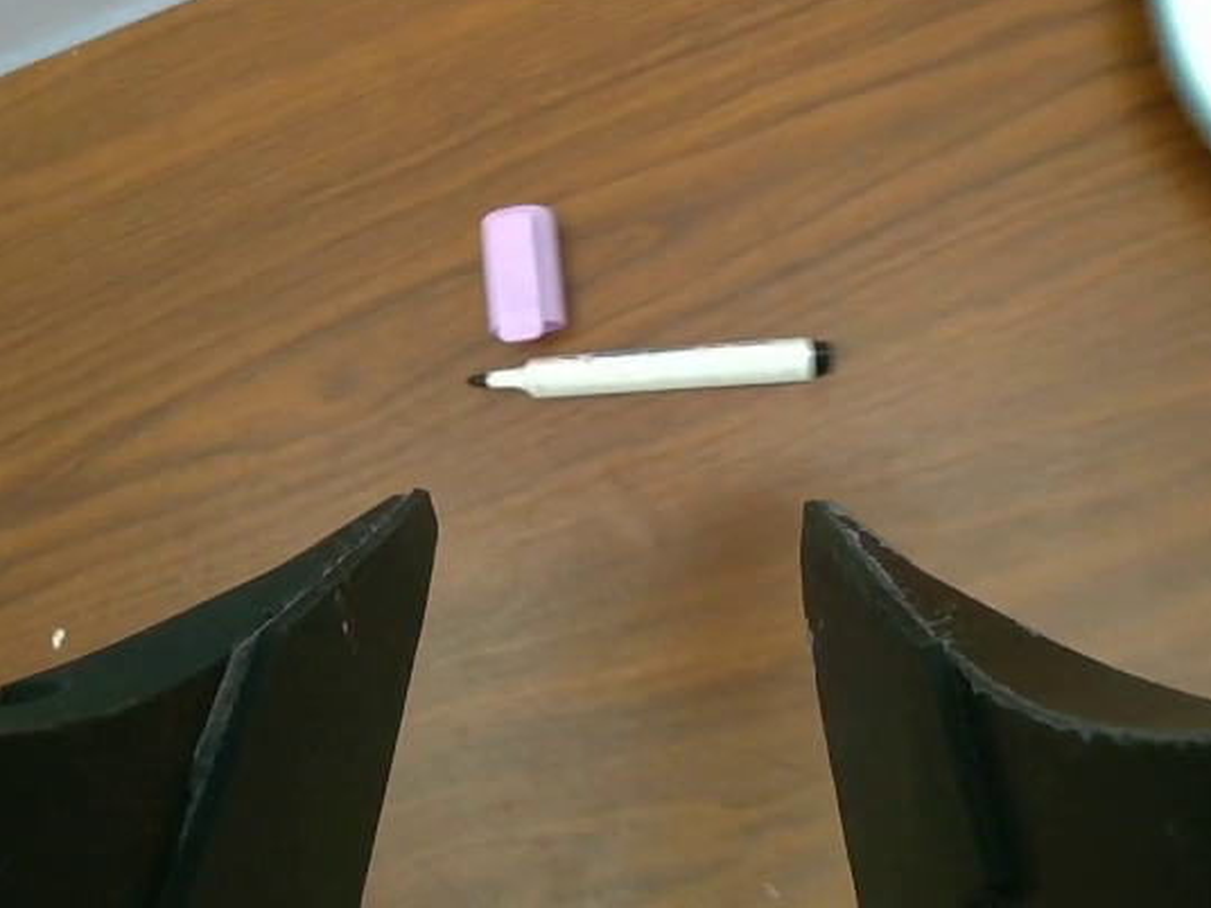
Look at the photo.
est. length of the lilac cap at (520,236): 42 millimetres
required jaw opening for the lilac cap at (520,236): 22 millimetres
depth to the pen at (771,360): 262 millimetres
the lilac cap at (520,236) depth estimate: 270 millimetres
